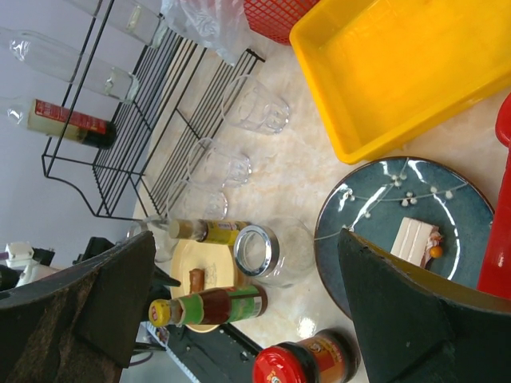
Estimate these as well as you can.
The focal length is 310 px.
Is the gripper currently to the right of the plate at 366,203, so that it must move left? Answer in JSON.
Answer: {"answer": false}
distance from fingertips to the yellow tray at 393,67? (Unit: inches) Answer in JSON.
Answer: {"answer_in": 15}
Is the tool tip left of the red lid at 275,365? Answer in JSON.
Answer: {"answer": true}
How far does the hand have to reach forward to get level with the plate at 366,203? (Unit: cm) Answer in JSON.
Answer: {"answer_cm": 17}
